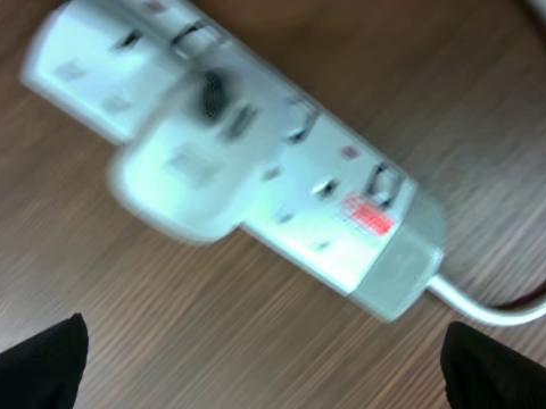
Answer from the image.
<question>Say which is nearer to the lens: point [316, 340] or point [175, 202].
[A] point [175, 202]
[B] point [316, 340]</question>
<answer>A</answer>
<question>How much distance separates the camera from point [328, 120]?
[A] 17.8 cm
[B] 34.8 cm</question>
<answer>A</answer>
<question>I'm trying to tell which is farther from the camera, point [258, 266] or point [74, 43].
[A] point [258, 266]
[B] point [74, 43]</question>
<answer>A</answer>
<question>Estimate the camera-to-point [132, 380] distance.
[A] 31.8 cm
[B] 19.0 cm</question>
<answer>B</answer>
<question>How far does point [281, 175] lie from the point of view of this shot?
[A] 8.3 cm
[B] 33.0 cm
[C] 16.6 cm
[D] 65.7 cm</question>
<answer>C</answer>
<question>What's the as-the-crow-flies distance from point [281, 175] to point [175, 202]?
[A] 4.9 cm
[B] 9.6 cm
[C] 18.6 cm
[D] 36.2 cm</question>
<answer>A</answer>
